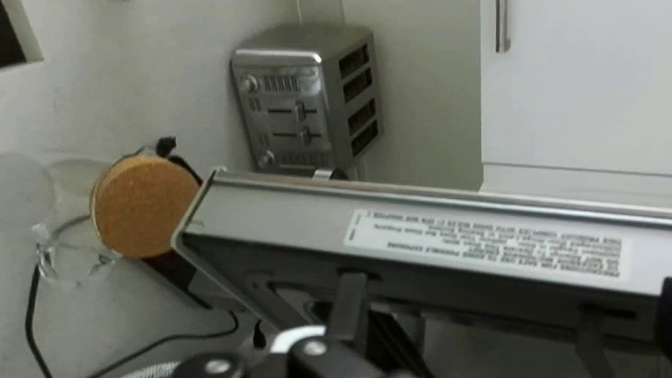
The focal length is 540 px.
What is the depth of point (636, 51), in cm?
73.0
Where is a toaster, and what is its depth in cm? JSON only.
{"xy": [302, 93], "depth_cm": 96.5}
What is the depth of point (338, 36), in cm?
103.6
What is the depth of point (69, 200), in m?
0.714
